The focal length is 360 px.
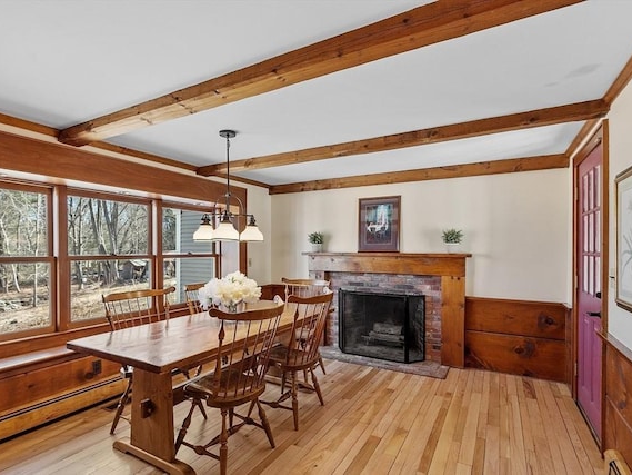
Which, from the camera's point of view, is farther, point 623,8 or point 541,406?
point 541,406

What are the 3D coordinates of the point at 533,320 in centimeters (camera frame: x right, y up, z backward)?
(235, -90, -392)

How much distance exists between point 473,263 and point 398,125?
85.5 inches

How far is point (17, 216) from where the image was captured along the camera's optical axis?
2.98m

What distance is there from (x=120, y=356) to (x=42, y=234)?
186 cm

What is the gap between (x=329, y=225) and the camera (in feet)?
16.8

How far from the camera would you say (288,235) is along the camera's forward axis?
17.9ft

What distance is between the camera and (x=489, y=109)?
2.57m

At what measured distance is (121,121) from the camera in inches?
98.6

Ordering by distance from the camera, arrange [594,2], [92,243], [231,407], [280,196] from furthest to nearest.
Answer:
1. [280,196]
2. [92,243]
3. [231,407]
4. [594,2]

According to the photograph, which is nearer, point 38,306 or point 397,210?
point 38,306

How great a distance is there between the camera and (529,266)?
3.98 meters

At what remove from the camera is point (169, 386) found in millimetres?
2241

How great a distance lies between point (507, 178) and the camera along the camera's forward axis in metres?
4.10

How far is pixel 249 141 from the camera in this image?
331 centimetres

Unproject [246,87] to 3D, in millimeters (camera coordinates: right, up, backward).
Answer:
(-390, 833, -1967)

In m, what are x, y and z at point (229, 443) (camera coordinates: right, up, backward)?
(-0.63, -1.49, -2.57)

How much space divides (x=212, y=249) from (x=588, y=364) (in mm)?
4214

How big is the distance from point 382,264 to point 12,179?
12.6ft

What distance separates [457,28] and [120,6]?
1372 mm

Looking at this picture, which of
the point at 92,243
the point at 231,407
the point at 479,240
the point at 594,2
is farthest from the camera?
the point at 479,240

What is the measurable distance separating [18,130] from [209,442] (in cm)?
274

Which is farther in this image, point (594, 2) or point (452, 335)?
point (452, 335)
